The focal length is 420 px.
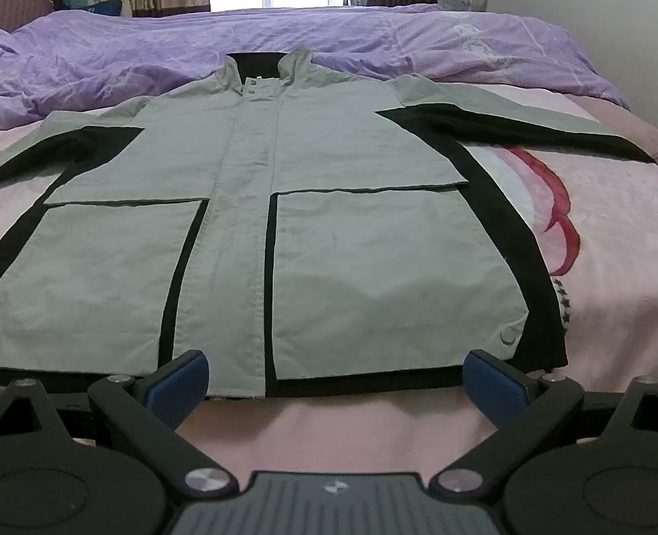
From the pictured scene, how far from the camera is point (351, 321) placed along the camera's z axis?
0.28 m

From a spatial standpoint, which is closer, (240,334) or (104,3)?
(240,334)

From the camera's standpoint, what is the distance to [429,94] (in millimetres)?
557

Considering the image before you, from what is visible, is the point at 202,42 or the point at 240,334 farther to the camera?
the point at 202,42

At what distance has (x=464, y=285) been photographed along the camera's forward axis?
28.6cm

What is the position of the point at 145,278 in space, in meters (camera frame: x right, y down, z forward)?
(-0.140, 0.009, 0.308)

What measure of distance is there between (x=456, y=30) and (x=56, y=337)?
88.1cm

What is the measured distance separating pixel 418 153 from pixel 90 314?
1.195 feet

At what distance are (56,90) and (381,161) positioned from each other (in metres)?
0.65

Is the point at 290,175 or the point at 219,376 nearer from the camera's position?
the point at 219,376

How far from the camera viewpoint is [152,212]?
382 millimetres

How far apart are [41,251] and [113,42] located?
0.76 m

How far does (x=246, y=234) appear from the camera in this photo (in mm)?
348

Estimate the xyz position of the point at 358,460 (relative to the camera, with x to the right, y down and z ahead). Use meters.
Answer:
(0.017, 0.116, 0.241)

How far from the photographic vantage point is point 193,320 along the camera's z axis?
27.8 centimetres

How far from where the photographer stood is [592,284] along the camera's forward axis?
29.4cm

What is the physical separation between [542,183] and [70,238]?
0.48 meters

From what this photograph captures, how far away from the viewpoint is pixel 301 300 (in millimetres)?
288

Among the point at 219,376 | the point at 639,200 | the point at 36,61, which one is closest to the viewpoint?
the point at 219,376

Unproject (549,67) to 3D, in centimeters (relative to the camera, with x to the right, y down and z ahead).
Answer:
(42.4, -38.3, 68.6)

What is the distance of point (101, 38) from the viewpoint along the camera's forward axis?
3.773 feet

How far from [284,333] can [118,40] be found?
940 mm

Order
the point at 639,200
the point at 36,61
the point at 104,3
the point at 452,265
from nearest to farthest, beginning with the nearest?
the point at 452,265
the point at 639,200
the point at 36,61
the point at 104,3
